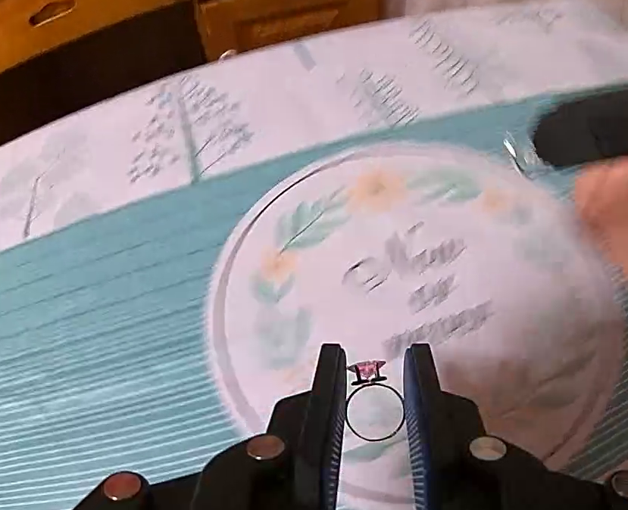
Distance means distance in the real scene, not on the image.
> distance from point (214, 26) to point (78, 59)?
~10.3 inches
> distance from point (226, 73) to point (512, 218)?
~9.6 inches
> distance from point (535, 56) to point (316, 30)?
~22.8 inches
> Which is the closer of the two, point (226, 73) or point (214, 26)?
point (226, 73)
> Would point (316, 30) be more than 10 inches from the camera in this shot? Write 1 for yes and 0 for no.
1
